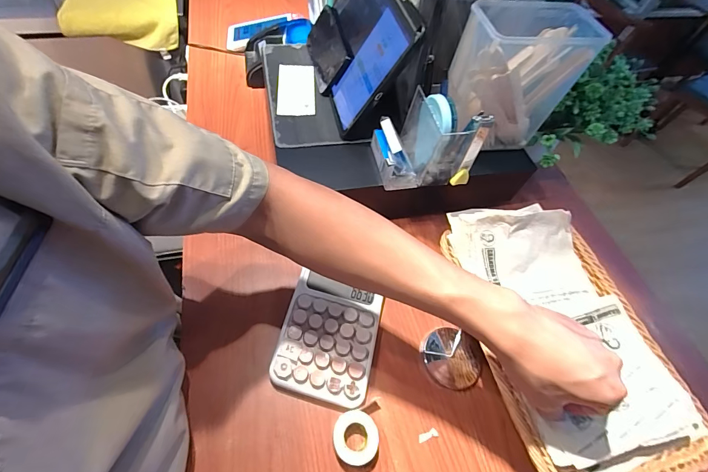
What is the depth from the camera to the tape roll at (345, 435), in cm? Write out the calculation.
Opposite edges: (357, 409), (357, 469)
Physical size across the line of sight ≈ 6.2 cm
Size in pixels = 469 - 409 = 60 px
Focal length ≈ 350 px
Depth = focal length * physical size / size in pixels = 350 * 6.2 / 60 = 36.2 cm
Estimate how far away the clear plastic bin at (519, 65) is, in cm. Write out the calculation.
Opposite edges: (458, 42), (609, 42)
Physical size across the line of sight ≈ 19.9 cm
Size in pixels = 609 - 458 = 151 px
Depth = focal length * physical size / size in pixels = 350 * 19.9 / 151 = 46.1 cm
